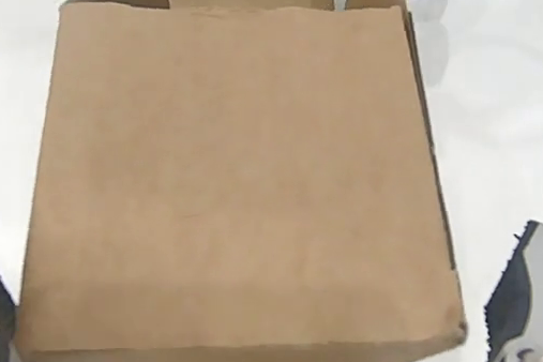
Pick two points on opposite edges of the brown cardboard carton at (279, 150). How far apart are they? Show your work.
Real size ≈ 8.2 cm
Edge pixels: (39, 158), (433, 145)
Size in the image = √((433 - 39)² + (158 - 145)²) = 394 px
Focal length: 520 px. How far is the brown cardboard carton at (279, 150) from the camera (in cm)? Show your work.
Distance from the camera = focal length × real size / size in the image = 520 × 8.2 / 394 = 10.8 cm
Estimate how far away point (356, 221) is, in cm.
10.1
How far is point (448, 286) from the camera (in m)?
0.097
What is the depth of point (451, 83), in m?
0.213
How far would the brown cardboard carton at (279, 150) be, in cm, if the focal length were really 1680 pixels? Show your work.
Distance from the camera = focal length × real size / size in the image = 1680 × 8.2 / 394 = 35.0 cm
